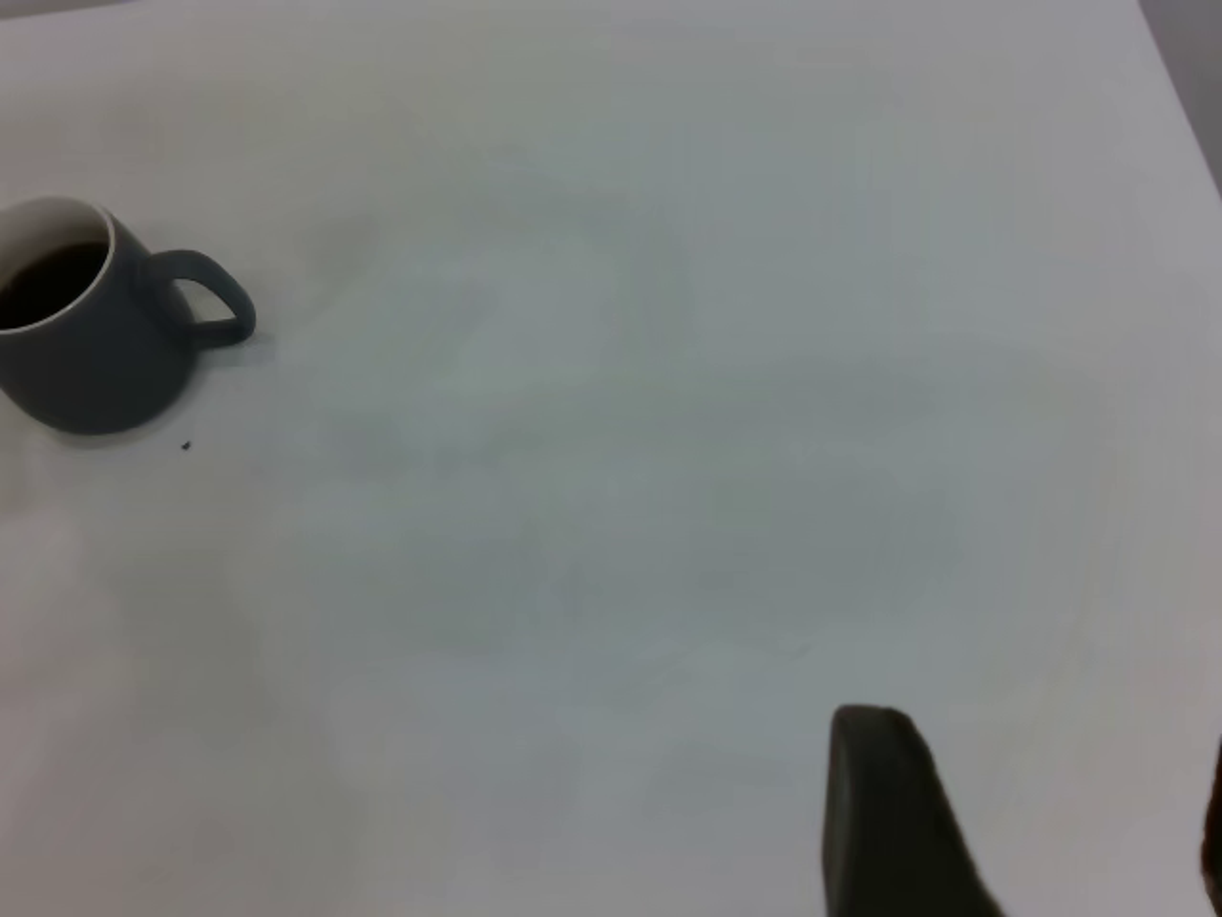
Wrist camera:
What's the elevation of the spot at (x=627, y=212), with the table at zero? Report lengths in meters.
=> 0.000
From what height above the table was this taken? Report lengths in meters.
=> 0.468
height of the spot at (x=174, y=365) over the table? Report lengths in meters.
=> 0.015
